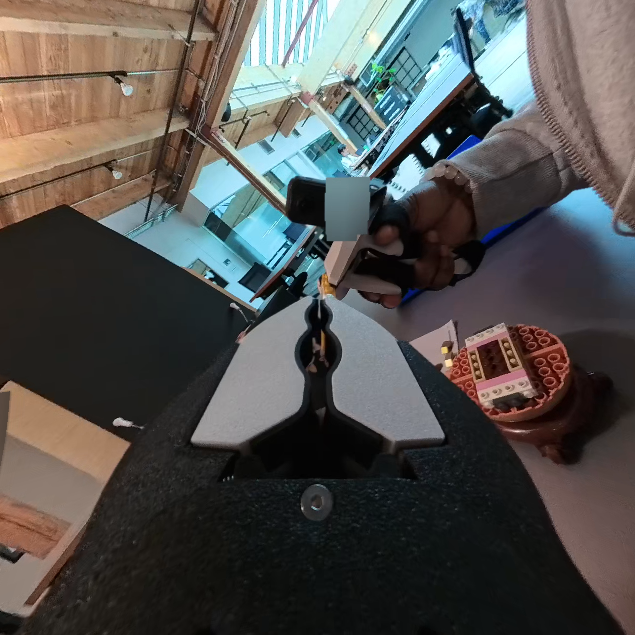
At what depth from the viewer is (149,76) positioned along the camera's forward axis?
11.041ft

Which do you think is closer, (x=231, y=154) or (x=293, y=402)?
(x=293, y=402)

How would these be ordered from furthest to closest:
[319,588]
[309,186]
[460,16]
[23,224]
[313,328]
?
[460,16], [23,224], [309,186], [313,328], [319,588]

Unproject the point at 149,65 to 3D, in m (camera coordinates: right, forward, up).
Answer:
(-2.039, 3.237, 3.056)

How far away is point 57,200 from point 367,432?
5.124m

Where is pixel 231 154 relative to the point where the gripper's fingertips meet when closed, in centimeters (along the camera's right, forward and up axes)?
(-140.6, 418.6, 263.3)

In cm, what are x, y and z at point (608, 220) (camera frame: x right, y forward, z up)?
(30.2, 27.6, 10.1)

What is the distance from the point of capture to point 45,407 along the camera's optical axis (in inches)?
13.23

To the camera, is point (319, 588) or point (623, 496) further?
point (623, 496)

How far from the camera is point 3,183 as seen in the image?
2817mm

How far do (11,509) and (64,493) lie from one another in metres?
2.510

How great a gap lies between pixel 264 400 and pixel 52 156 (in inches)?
163.34

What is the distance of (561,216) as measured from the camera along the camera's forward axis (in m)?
0.331

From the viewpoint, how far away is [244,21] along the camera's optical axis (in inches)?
129.80

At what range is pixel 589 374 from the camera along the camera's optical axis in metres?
0.186

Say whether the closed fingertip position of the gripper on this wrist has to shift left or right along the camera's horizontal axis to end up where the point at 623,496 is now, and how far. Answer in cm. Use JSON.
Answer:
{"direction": "right", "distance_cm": 17.3}

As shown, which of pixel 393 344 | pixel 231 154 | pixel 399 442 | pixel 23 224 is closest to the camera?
pixel 399 442

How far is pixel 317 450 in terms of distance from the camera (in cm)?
32.2

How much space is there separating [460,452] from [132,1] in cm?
445.4

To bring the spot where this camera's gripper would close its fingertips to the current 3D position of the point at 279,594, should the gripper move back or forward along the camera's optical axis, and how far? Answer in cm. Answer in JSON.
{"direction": "back", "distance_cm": 10.5}

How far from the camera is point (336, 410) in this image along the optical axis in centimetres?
7.1

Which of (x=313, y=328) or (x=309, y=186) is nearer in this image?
(x=313, y=328)

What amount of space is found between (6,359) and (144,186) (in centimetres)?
551.3

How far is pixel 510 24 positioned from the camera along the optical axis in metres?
4.615

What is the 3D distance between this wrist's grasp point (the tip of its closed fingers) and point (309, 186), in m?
0.170

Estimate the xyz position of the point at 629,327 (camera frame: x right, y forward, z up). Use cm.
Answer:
(23.5, 20.1, -0.7)

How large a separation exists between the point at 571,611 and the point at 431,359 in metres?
0.317
